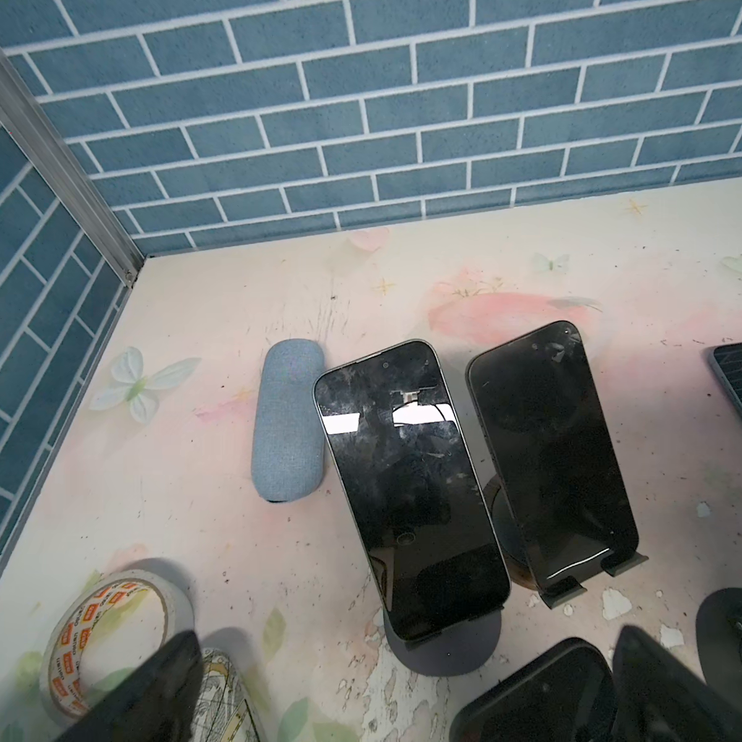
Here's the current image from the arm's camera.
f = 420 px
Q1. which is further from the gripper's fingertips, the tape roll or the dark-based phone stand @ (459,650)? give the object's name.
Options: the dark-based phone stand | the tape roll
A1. the tape roll

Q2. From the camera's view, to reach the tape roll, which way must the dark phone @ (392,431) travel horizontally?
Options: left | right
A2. left

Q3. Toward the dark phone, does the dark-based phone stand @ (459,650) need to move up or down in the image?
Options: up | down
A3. up

